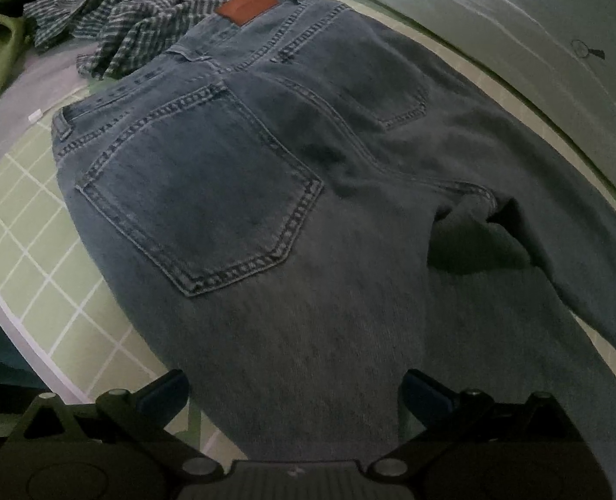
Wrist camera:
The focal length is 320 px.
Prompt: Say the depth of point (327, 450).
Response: 13.9 centimeters

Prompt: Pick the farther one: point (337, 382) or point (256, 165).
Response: Point (256, 165)

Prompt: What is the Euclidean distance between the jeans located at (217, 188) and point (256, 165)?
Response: 3.1 centimeters

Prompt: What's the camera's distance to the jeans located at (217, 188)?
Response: 18.8 centimeters

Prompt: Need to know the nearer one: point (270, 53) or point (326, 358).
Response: Point (326, 358)

